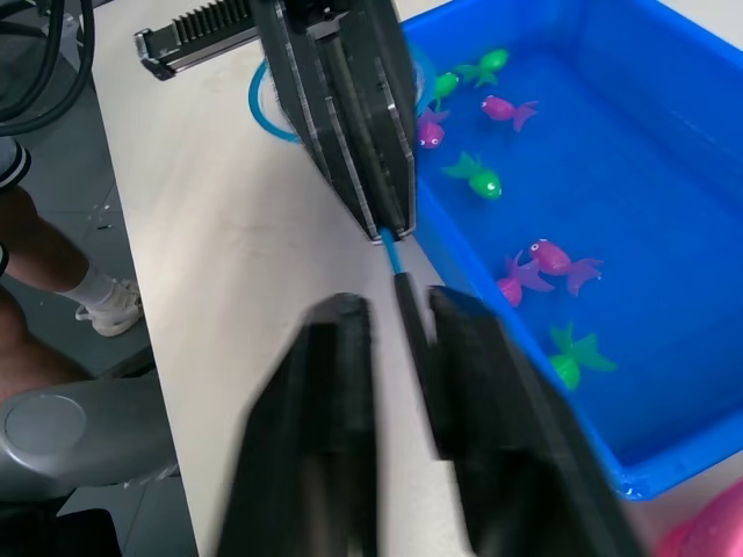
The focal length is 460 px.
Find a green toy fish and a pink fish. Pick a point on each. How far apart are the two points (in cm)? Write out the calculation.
Green toy fish: at (493, 60), depth ~ 31.4 cm
Pink fish: at (499, 109), depth ~ 30.9 cm
Gap across the image ~ 3.6 cm
Depth gap = 31.4 - 30.9 = 0.5 cm
Straight-line distance = sqrt(gap across the image**2 + depth gap**2) = sqrt(3.6**2 + 0.5**2) = 3.6 cm
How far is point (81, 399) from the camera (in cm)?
38.3
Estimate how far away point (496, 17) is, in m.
0.303
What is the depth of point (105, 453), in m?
0.377
